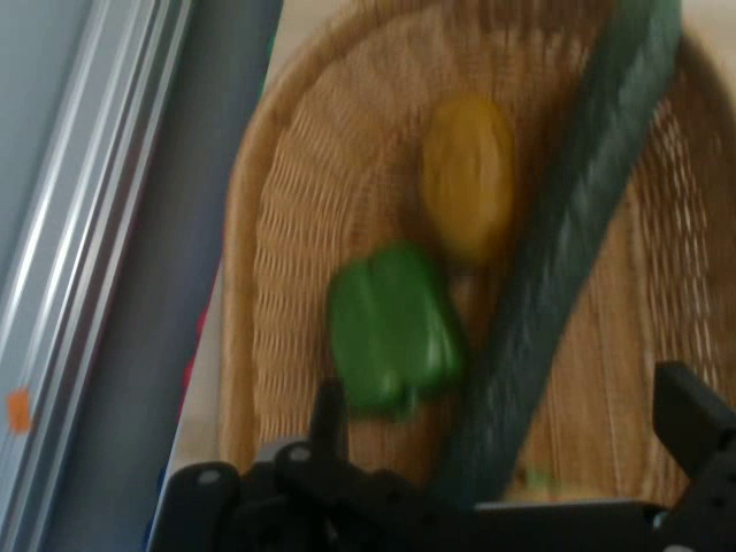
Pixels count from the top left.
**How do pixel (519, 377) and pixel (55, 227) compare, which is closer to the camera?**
pixel (519, 377)

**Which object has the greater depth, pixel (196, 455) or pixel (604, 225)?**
pixel (196, 455)

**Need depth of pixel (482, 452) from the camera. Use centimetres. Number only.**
31.7

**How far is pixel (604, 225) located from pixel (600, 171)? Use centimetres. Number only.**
2.5

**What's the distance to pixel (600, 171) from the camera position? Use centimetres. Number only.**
31.3

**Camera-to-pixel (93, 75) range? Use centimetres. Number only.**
53.1

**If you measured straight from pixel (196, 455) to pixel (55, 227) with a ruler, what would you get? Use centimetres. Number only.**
21.1

